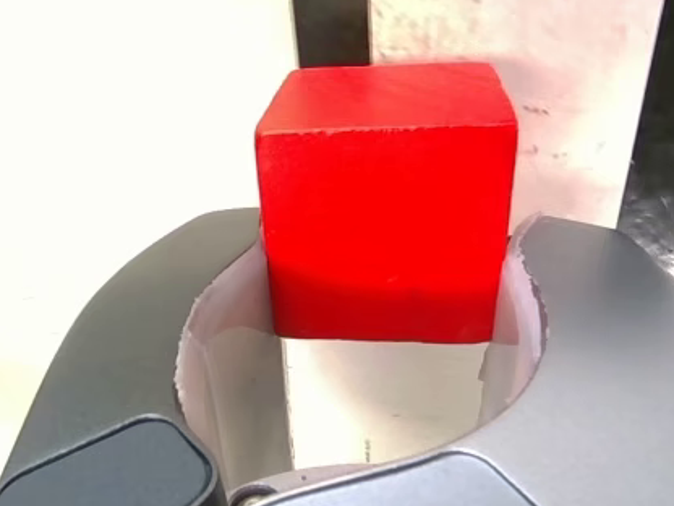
What depth would a depth sensor at the camera report for the spot at pixel 127,179, in cm? Leave out the unit.
=> 18.1
From the camera's point of view, is the spot at pixel 10,12 or the spot at pixel 389,91 farther away?
=> spot at pixel 10,12
Estimate the distance from the camera to the spot at pixel 567,427. Measure in cm. Leave out the unit.
=> 6.6
